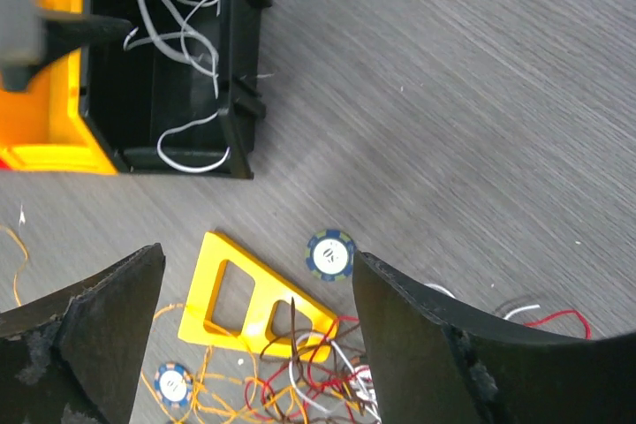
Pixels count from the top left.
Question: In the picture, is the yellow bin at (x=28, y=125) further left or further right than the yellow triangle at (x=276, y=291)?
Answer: left

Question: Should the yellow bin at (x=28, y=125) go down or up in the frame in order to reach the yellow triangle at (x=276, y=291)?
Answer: down

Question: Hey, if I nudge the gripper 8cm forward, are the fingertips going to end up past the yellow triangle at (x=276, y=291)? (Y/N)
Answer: Y

